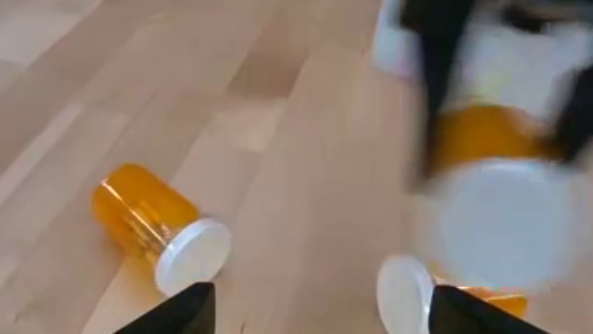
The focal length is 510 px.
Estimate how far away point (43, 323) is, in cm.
25.0
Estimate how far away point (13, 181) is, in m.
0.30
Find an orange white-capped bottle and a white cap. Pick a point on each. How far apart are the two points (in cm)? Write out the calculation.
Orange white-capped bottle: at (167, 235), depth ≈ 25.2 cm
White cap: at (195, 256), depth ≈ 25.5 cm
Gap in the image plane ≈ 1.7 cm
Depth gap = 25.5 - 25.2 = 0.3 cm
Distance = √(gap in the image plane² + depth gap²) = √(1.7² + 0.3²) = 1.7 cm
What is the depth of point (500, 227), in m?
0.16
